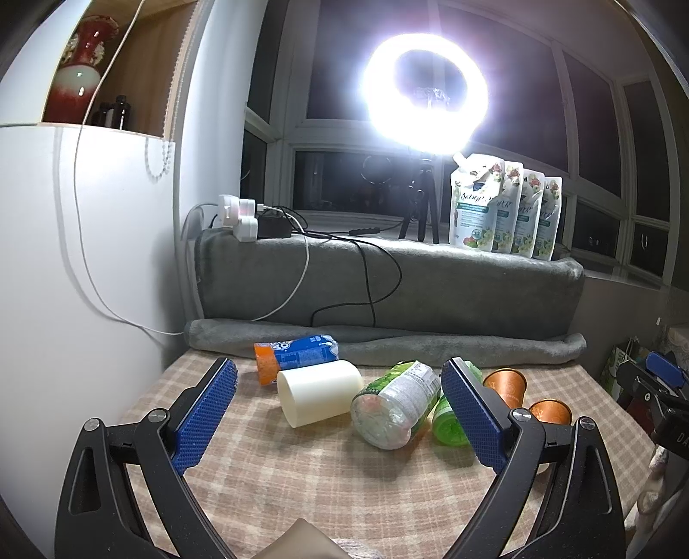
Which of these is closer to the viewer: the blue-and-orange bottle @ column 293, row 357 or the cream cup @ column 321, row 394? The cream cup
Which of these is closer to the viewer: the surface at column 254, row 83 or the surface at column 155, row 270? The surface at column 155, row 270
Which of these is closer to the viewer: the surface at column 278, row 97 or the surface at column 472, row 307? The surface at column 472, row 307
